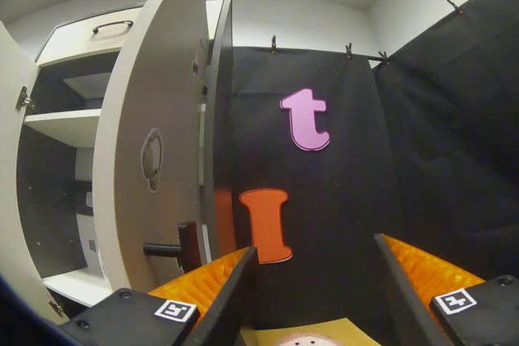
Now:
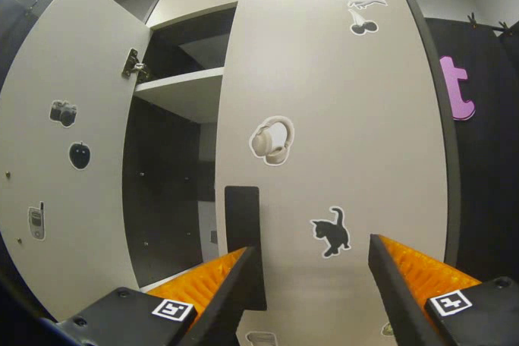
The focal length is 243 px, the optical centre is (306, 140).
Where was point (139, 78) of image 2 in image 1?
[27, 110]
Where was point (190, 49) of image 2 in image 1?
[71, 83]
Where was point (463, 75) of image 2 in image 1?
[322, 107]
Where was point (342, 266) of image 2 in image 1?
hidden
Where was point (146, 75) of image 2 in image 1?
[32, 107]
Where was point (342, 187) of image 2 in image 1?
hidden
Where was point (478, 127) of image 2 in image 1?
[331, 156]
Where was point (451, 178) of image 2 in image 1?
[202, 209]
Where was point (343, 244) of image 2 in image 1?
hidden
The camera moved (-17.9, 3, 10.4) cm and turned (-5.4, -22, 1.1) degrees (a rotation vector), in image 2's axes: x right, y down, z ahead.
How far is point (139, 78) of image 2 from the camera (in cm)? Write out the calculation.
Match in image 1: (27, 110)
Lens distortion: too large to triangulate
Depth by eye: about 37.9 cm
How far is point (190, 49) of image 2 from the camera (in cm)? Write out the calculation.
Match in image 1: (71, 83)
Lens distortion: too large to triangulate
Depth by eye: about 50.5 cm
